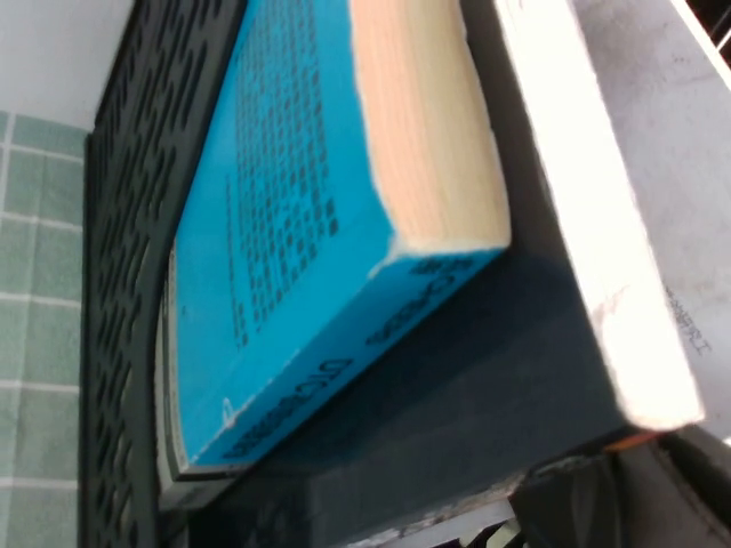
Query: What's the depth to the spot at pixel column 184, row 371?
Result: 0.191m
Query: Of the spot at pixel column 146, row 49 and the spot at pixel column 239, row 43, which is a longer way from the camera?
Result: the spot at pixel column 146, row 49
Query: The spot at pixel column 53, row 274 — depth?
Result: 0.348m
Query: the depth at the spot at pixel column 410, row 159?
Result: 0.107m
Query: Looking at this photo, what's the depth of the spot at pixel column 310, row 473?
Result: 0.166m
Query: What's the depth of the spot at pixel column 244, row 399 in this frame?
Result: 0.148m
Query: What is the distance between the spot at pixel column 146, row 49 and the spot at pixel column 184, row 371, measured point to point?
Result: 0.157m
